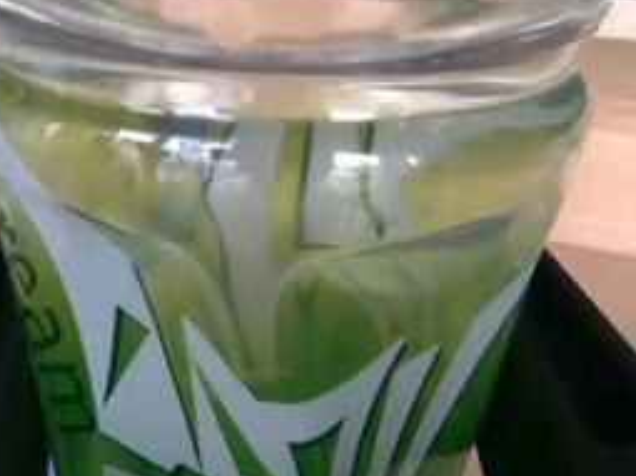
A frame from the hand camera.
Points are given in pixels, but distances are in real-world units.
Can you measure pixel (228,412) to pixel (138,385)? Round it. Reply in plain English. The direct distance between pixel (228,412) and pixel (138,385) works out to 1 centimetre.
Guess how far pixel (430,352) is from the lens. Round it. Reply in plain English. From the lens, pixel (430,352) is about 8 centimetres away.
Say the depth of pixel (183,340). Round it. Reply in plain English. Pixel (183,340) sits 8 centimetres from the camera.
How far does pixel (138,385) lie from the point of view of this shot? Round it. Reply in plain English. The picture puts pixel (138,385) at a depth of 8 centimetres.
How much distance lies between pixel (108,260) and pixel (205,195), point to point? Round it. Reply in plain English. A string stretched from pixel (108,260) to pixel (205,195) would measure 1 centimetre.
